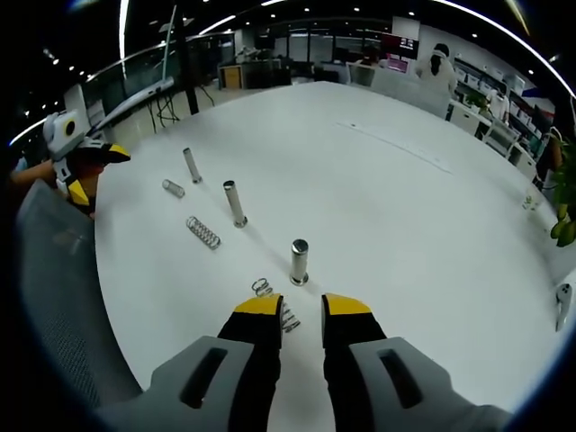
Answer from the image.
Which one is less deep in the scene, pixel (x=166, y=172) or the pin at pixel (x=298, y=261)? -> The pin at pixel (x=298, y=261).
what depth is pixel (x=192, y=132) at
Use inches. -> 16.6in.
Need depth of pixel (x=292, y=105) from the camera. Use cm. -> 53.6cm.
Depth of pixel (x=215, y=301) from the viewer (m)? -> 0.151m.
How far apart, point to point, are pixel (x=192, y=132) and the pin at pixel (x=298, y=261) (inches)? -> 18.4in.
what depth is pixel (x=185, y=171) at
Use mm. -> 295mm.
